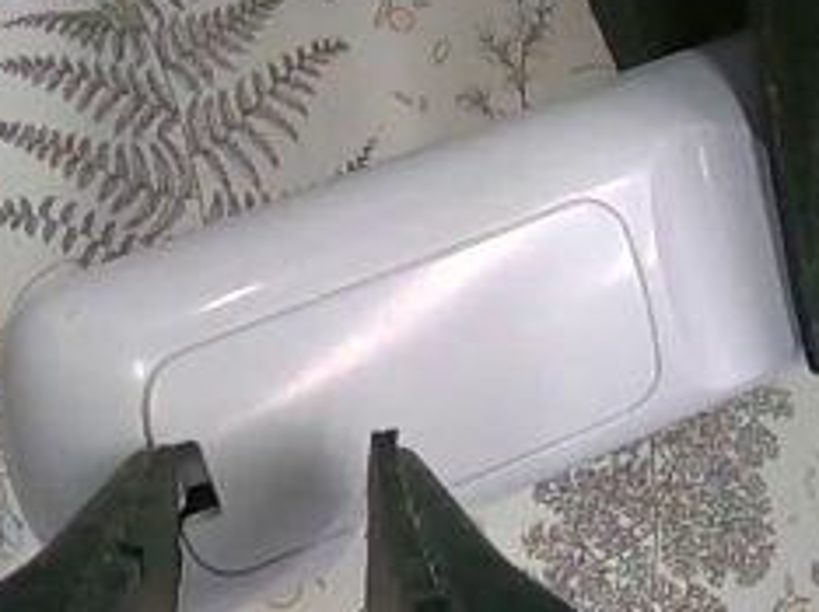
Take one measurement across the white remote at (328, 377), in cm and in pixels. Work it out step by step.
Physical size: about 9.5 cm
Edge pixels: (19, 489), (776, 216)
Size in the image = sqrt((776 - 19)^2 + (489 - 216)^2) = 805 px
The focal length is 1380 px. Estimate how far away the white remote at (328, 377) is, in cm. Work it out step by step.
Depth = focal length * physical size / size in the image = 1380 * 9.5 / 805 = 16.3 cm
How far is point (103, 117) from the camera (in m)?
0.34
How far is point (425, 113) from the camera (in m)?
0.36
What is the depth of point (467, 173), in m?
0.16
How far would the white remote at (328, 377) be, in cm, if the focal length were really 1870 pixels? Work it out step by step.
Depth = focal length * physical size / size in the image = 1870 * 9.5 / 805 = 22.1 cm
